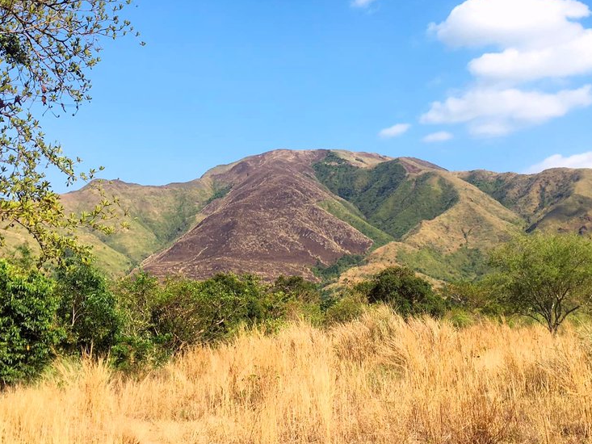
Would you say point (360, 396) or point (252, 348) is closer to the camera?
point (360, 396)

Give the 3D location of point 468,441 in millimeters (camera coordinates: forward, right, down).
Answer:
(6761, 2001, 2539)

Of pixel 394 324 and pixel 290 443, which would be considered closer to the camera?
pixel 290 443

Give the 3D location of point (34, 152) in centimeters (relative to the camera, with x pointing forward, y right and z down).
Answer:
(688, -317, -85)

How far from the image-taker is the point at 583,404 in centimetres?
671

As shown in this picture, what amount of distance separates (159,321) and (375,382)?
793 centimetres

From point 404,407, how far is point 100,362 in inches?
245

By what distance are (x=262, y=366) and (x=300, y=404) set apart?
2500mm

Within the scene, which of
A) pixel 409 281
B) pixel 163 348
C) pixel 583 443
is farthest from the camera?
pixel 409 281

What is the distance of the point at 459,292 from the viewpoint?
38.8 meters

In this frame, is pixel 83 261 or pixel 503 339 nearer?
pixel 83 261

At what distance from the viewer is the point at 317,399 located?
27.4 feet

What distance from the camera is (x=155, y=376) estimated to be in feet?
41.8

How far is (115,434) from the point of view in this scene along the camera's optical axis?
7884 millimetres

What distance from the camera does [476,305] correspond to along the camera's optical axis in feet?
110

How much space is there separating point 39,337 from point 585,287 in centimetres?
2269

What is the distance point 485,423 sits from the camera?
22.7ft

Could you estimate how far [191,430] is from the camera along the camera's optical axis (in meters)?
8.61

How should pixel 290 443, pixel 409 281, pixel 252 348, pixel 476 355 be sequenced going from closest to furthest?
pixel 290 443
pixel 476 355
pixel 252 348
pixel 409 281

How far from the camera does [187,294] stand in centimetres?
1686

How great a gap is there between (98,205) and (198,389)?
4814mm

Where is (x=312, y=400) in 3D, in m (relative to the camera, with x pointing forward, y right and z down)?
(8.44, 0.24, 2.57)

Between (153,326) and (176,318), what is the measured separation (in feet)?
2.08
